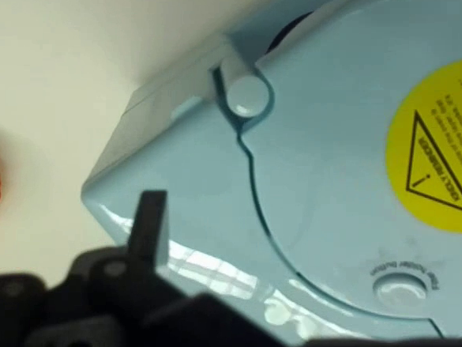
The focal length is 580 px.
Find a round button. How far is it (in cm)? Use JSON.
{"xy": [401, 291], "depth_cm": 22.0}
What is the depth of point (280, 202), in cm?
20.9
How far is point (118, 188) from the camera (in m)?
0.207
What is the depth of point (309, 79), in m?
0.199
